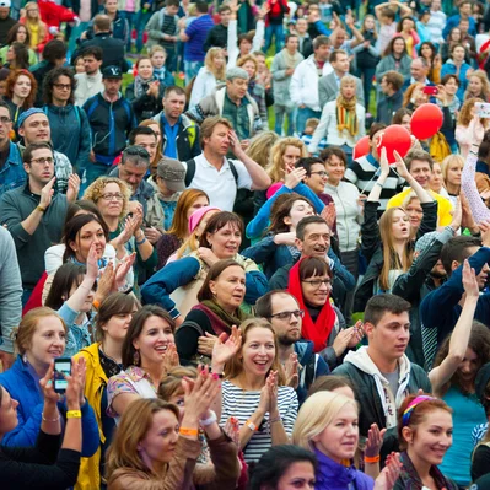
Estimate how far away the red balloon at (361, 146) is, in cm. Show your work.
Opposite edges: (368, 135), (353, 159)
True span: about 28.1 cm
Span in pixels = sqrt((368 - 353)^2 + (159 - 135)^2) = 28 px
Focal length: about 2280 px
Depth = focal length * true span / span in pixels = 2280 * 28.1 / 28 = 2288.1 cm
